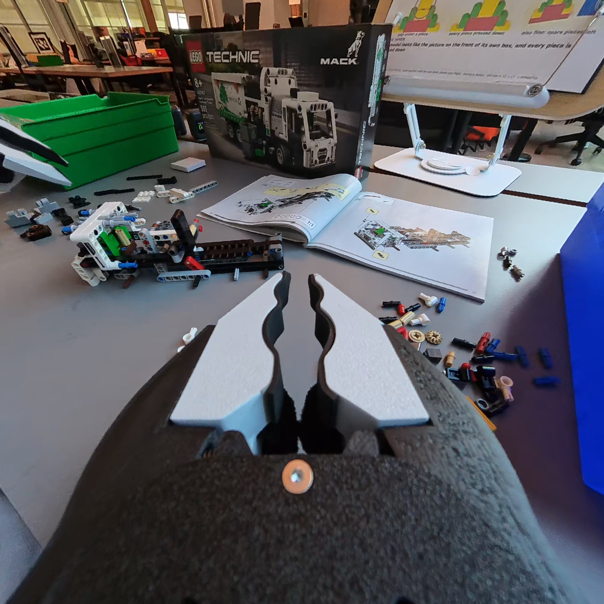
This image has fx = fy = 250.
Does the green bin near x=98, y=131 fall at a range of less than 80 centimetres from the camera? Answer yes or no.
yes
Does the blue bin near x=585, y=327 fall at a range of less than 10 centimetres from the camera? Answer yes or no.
no
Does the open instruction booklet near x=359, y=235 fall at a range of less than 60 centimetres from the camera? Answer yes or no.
yes
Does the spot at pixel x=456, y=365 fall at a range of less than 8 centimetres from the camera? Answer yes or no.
no
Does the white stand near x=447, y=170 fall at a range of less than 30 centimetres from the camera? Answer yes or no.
no
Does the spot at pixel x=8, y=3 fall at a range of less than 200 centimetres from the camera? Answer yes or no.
no
